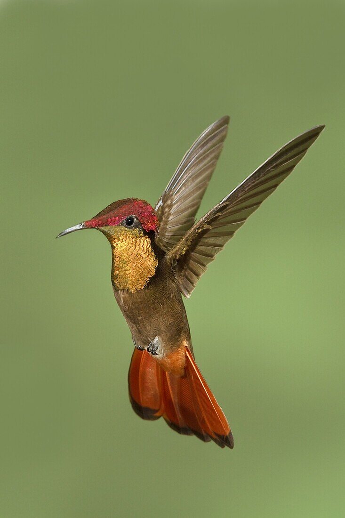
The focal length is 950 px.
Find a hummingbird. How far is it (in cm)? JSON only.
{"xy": [176, 271], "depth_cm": 25.6}
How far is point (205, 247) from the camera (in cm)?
25.2
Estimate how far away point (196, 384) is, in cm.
26.7
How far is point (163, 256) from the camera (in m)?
0.25
